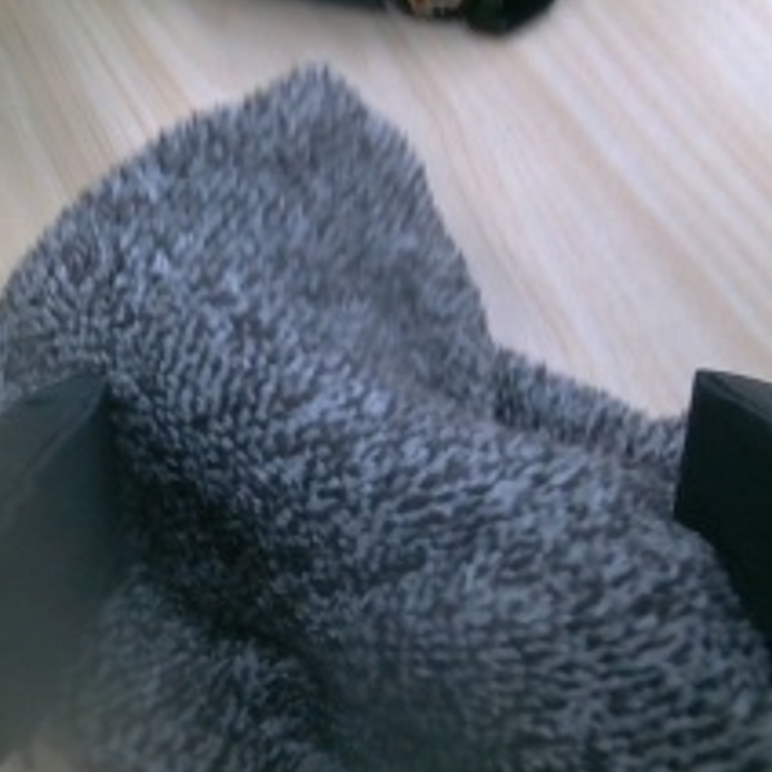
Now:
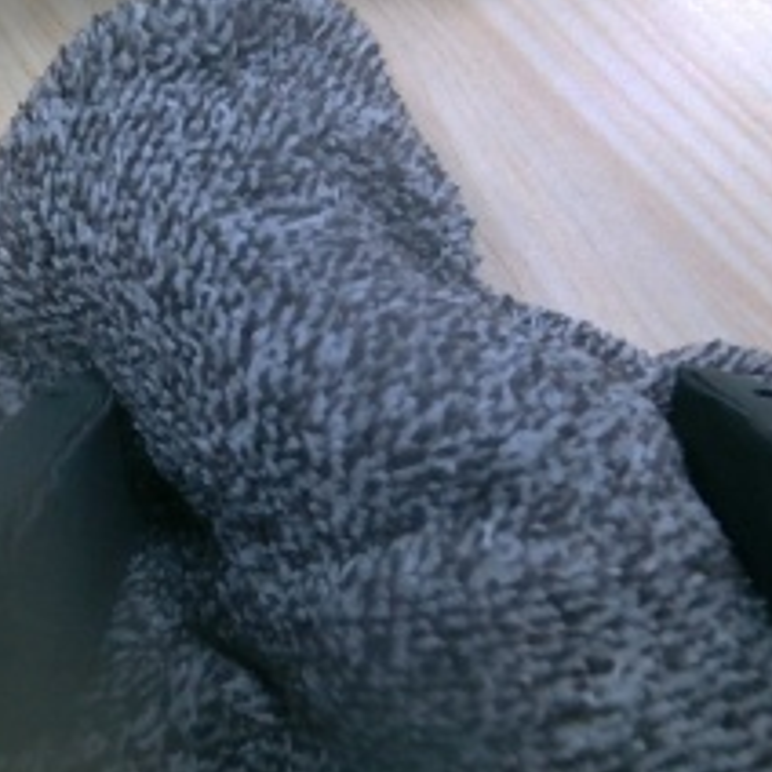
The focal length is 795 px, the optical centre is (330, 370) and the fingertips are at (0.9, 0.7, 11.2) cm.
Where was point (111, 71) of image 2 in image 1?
[204, 155]
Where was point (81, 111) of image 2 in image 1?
[176, 181]
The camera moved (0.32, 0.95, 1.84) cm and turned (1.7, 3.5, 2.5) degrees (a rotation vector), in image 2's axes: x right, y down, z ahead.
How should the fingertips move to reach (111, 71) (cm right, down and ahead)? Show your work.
In image 1: (204, 155)
Lens distortion: small
With the camera's turn undone = (204, 155) rotated by (-1.7, -3.5, -2.5) degrees = (146, 184)
Shift in y = 184 - 71 = 113 px
Pixels from centre = 184 - 370 = -186 px
Depth = (focal length · move down - pixels from centre · move ahead) / shift = (795 · 0.95 - (-186) · 1.84) / 113 = (755.25 - (-342.24)) / 113 = 1097.49 / 113 = 9.7 cm
Right of the camera = (x - centre x) · depth / focal length = (111 - 330) · 9.7 / 795 = -2.7 cm
Down from the camera = (y - centre y) · depth / focal length = (71 - 370) · 9.7 / 795 = -3.6 cm
From the fingertips = (right, down, depth) - fingertips = (-2.7, -3.6, 9.7) - (0.9, 0.7, 11.2) = (-3.6, -4.3, -1.5) cm
If I closed now, would that point be between the fingertips? no
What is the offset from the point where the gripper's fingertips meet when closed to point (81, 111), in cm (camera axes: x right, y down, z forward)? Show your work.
In image 1: (176, 181)
Lens distortion: small
With the camera's turn undone = (176, 181) rotated by (-1.7, -3.5, -2.5) degrees = (118, 211)
Shift in y = 211 - 111 = 100 px
Pixels from centre = 211 - 370 = -159 px
Depth = (focal length · move down - pixels from centre · move ahead) / shift = (795 · 0.95 - (-159) · 1.84) / 100 = (755.25 - (-292.56)) / 100 = 1047.81 / 100 = 10.5 cm
Right of the camera = (x - centre x) · depth / focal length = (81 - 330) · 10.5 / 795 = -3.3 cm
Down from the camera = (y - centre y) · depth / focal length = (111 - 370) · 10.5 / 795 = -3.4 cm
From the fingertips = (right, down, depth) - fingertips = (-3.3, -3.4, 10.5) - (0.9, 0.7, 11.2) = (-4.2, -4.1, -0.7) cm
If I closed now, would that point be between the fingertips? no
